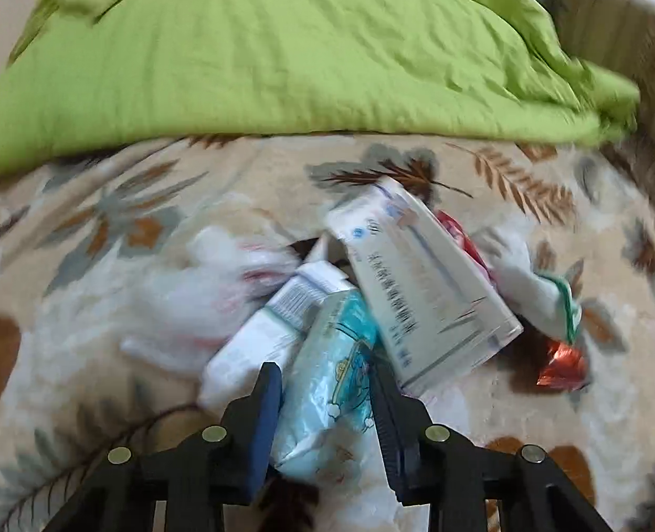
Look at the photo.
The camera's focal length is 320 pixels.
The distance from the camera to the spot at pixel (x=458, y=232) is 17.2 cm.
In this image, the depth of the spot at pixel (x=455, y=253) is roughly 13.8 cm.
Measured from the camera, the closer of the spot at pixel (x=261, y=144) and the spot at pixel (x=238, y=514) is the spot at pixel (x=238, y=514).
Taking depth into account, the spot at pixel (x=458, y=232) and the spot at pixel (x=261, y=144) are 23.1 cm apart.
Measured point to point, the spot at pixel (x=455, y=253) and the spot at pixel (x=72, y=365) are 22.1 cm apart.
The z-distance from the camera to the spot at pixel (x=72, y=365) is 14.3 cm.
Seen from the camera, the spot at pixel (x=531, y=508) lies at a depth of 4.5 cm.
